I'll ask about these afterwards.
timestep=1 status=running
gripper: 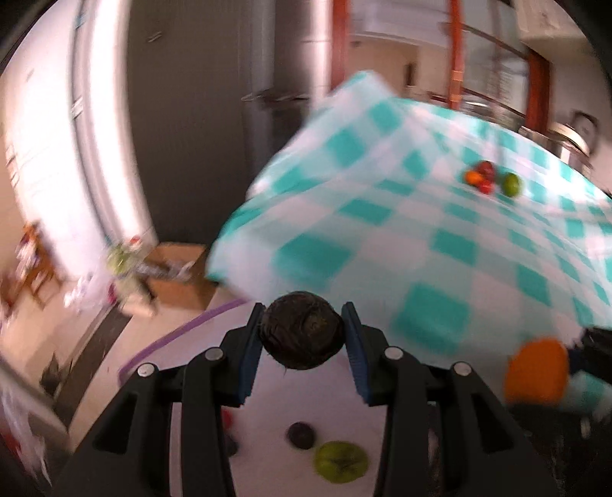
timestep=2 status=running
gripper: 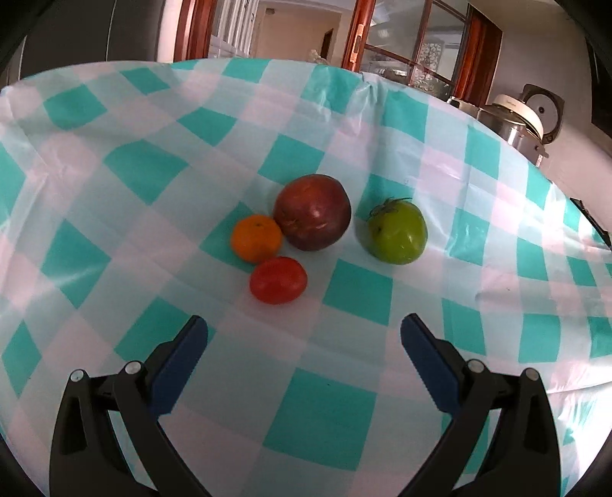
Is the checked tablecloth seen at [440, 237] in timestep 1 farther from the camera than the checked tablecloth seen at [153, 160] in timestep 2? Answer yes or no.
yes
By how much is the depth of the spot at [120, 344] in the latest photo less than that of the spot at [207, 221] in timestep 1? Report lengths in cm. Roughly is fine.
77
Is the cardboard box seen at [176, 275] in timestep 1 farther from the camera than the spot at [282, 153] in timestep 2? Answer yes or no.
yes
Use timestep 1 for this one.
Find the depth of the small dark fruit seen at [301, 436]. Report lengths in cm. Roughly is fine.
24
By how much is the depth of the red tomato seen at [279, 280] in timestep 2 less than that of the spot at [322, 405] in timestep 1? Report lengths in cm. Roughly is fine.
14
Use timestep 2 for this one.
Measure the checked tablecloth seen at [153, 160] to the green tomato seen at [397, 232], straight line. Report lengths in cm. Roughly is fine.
22
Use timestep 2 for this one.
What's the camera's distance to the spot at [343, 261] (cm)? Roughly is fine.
23
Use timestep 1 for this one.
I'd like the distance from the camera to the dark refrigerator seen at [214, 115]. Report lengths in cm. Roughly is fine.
63
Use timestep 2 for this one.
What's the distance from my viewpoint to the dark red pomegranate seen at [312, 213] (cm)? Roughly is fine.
19
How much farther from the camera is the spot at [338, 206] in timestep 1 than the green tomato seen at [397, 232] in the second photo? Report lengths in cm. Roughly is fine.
9
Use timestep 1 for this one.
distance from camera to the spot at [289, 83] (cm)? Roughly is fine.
73
